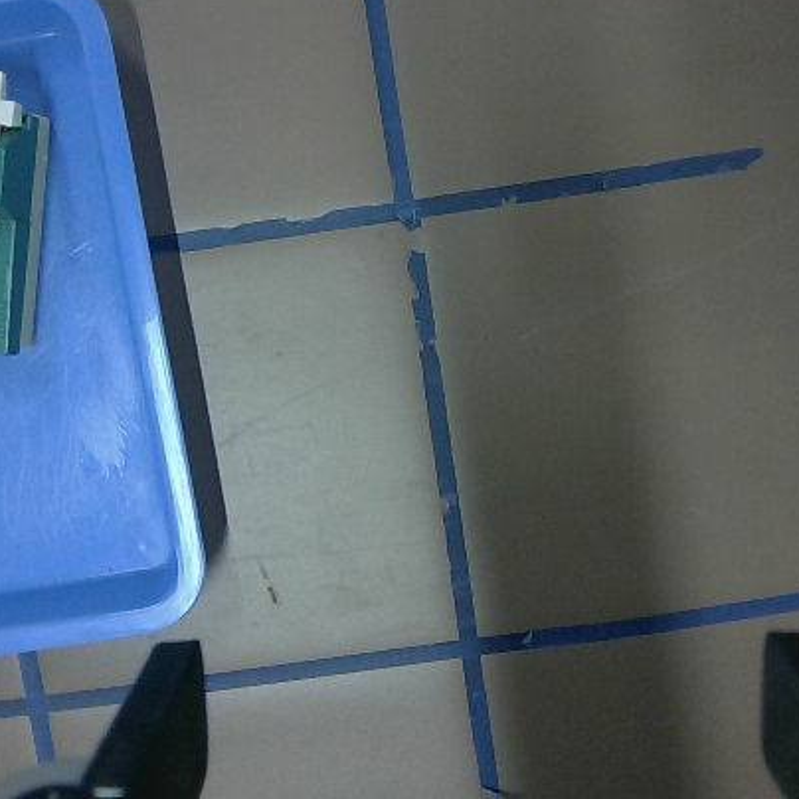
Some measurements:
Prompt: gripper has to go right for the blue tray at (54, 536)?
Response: no

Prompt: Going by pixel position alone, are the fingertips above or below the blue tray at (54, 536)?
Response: below

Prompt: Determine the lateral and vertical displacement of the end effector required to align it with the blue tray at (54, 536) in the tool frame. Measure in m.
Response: 0.203 m to the left and 0.092 m down

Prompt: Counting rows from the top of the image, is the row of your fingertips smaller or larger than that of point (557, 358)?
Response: larger

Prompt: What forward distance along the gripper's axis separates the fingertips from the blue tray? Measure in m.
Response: roughly 0.322 m

